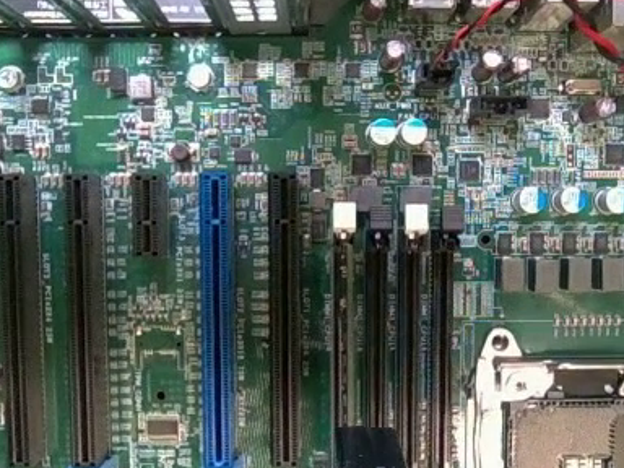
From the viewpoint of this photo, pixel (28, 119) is 7.9 inches away.
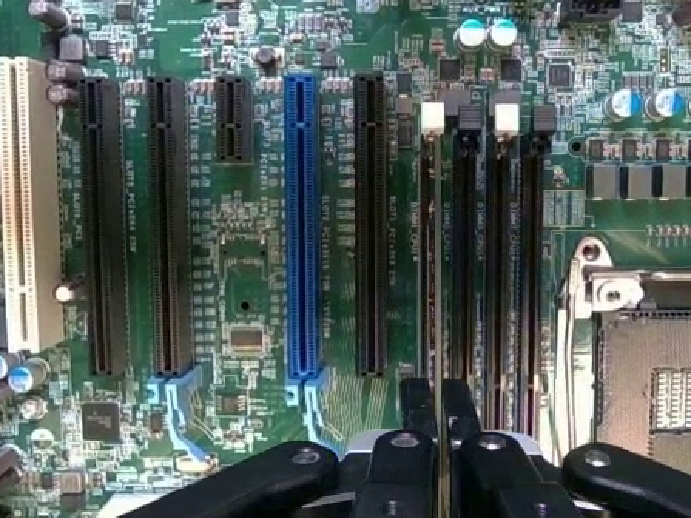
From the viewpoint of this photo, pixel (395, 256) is 7.4 inches away.
